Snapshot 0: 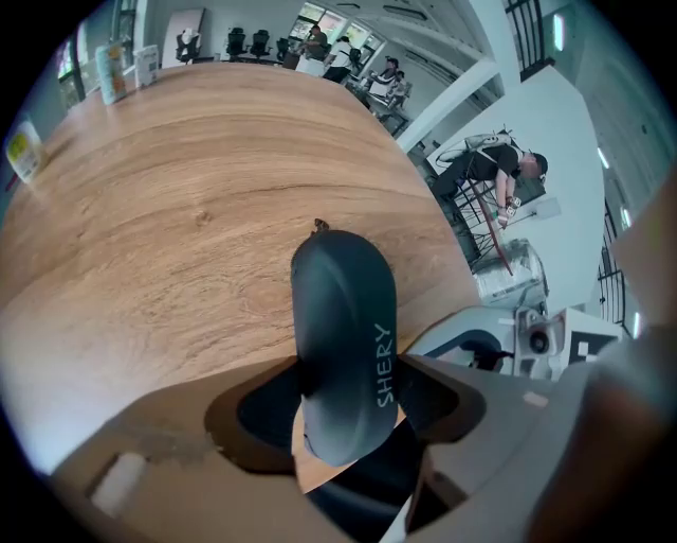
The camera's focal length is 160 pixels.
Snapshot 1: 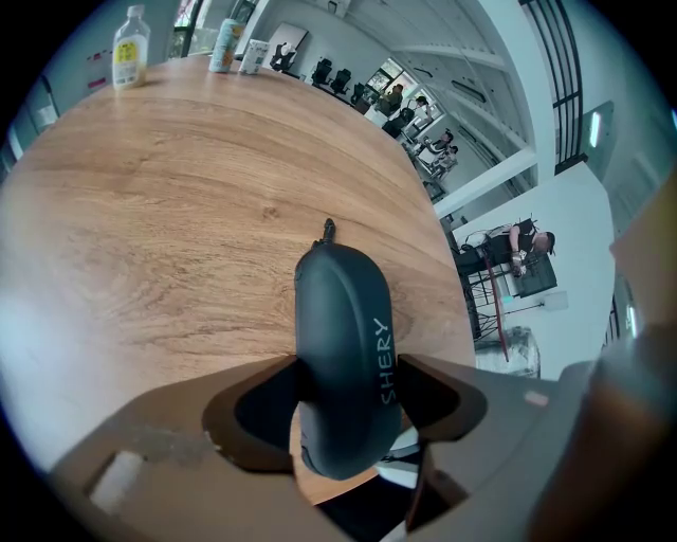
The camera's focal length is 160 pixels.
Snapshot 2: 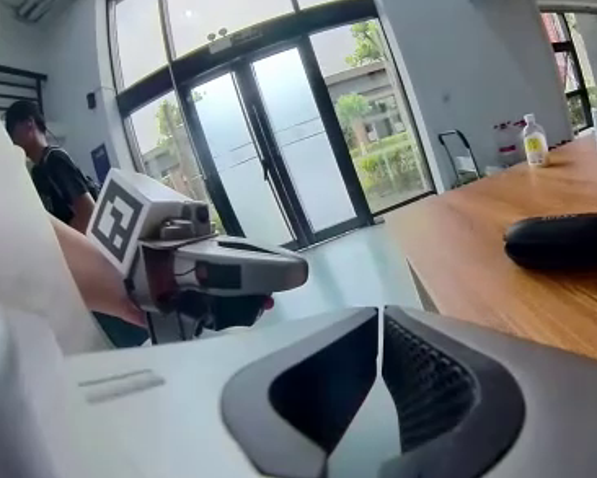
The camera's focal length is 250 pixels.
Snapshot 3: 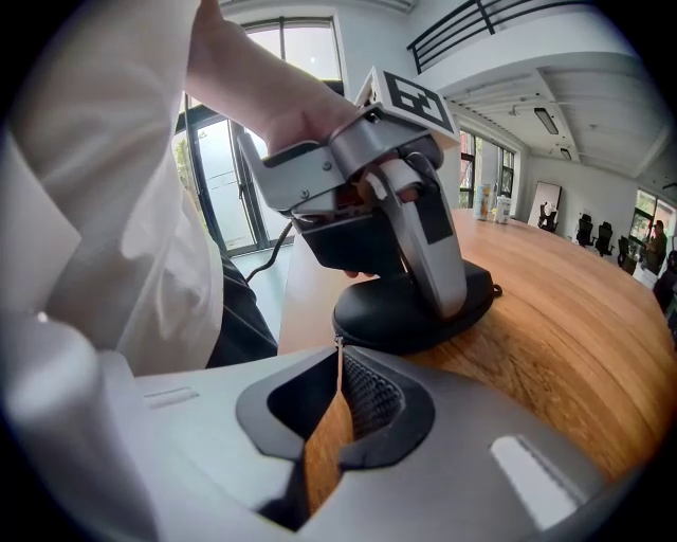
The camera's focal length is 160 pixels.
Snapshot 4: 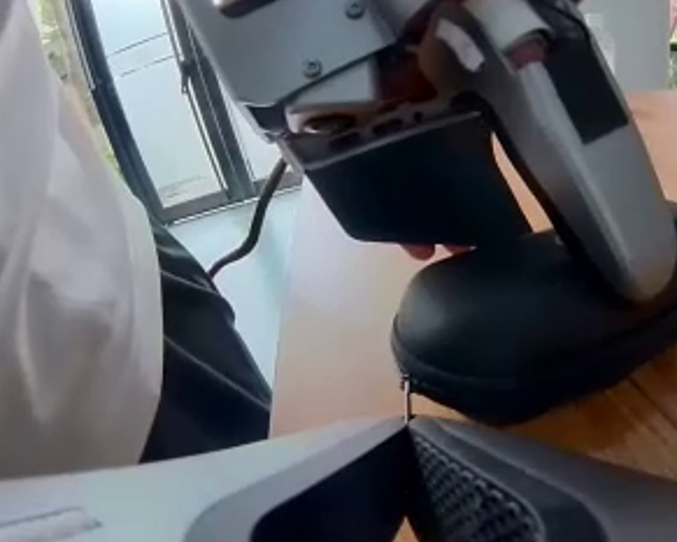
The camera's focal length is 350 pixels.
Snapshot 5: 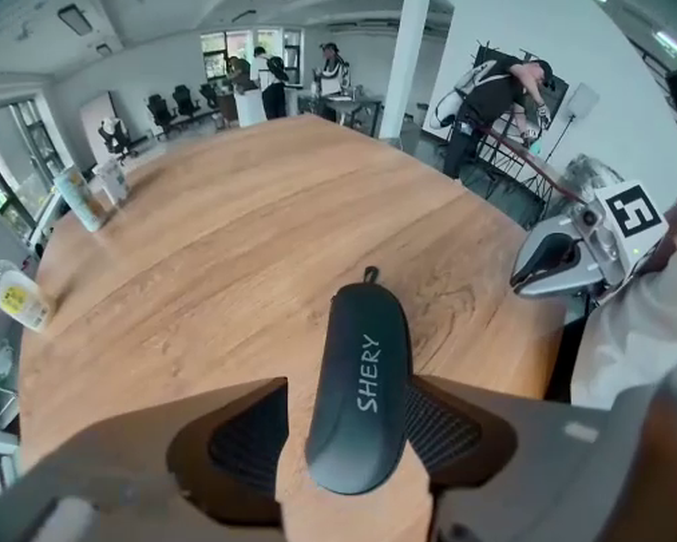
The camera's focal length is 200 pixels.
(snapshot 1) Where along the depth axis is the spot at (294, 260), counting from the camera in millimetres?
around 138 millimetres
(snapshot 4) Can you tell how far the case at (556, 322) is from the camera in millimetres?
around 105 millimetres
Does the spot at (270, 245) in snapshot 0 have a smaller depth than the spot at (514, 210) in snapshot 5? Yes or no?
yes
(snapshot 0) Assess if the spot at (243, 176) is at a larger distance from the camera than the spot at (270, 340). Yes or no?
yes
